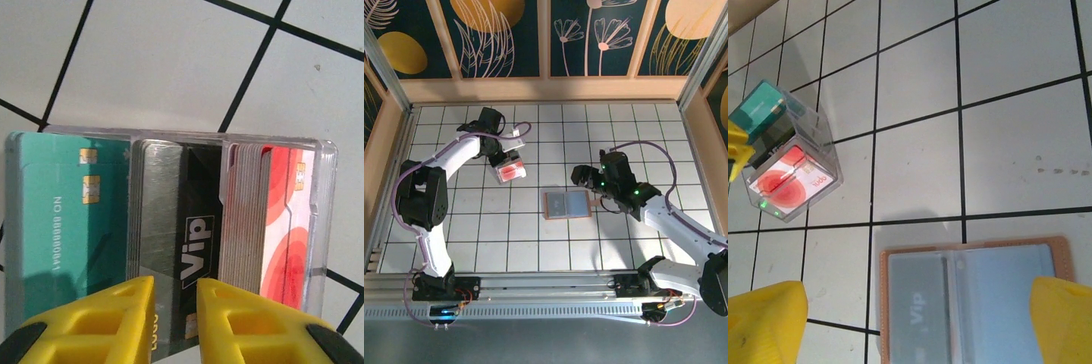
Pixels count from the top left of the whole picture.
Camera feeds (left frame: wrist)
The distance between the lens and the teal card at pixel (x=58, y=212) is 105 mm.
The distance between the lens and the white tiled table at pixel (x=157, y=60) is 163 mm.
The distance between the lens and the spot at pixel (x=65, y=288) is 109 mm.
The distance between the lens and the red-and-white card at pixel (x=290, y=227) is 115 mm.
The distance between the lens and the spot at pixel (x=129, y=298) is 75 mm.
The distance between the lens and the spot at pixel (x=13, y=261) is 97 mm.
